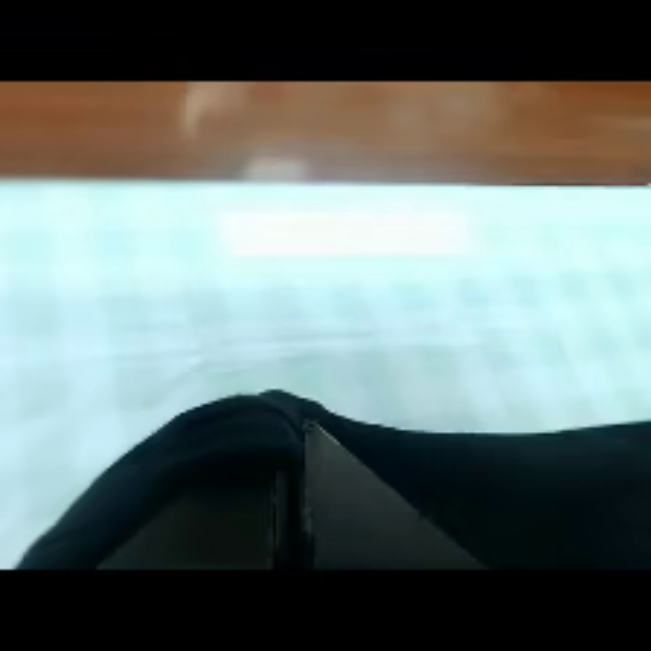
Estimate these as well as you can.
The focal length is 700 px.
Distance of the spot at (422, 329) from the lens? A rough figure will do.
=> 74 centimetres.
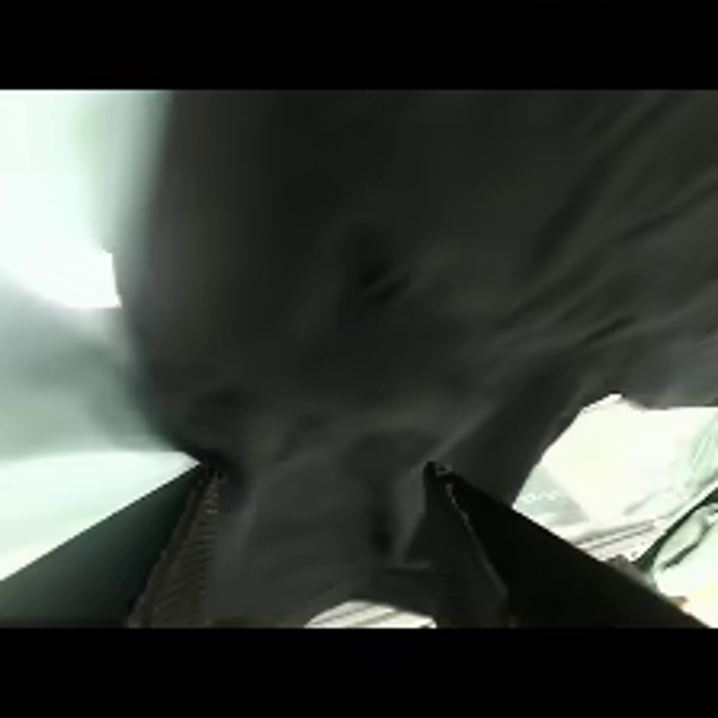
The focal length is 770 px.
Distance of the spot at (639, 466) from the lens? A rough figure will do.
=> 44 centimetres.
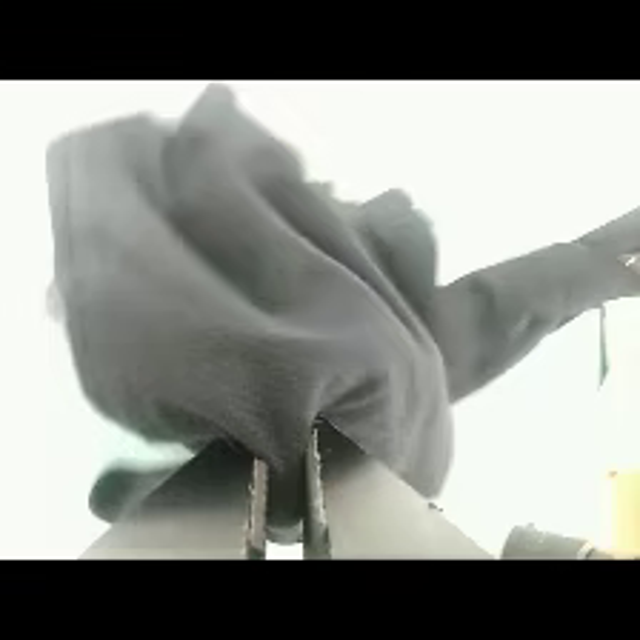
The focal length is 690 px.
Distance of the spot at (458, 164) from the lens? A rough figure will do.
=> 51 centimetres.
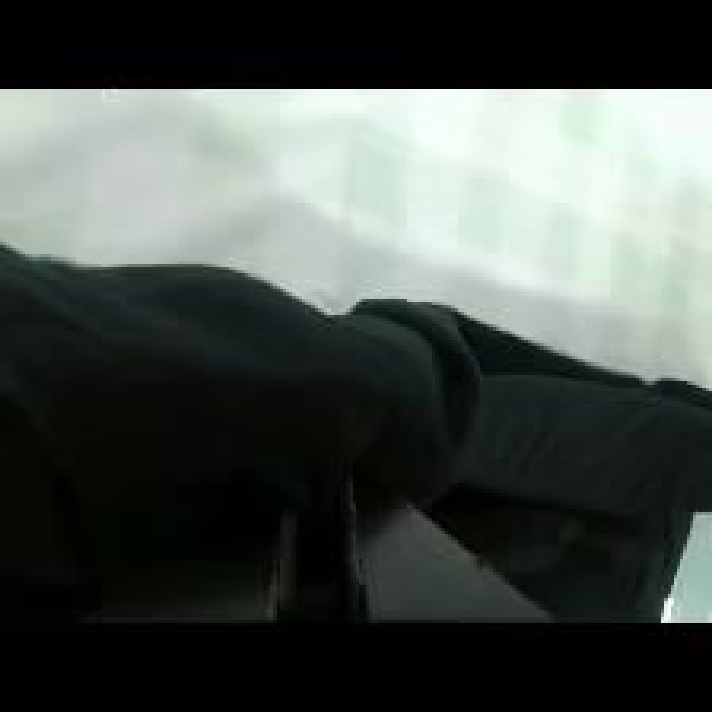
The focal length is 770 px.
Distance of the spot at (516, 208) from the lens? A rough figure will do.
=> 42 centimetres.
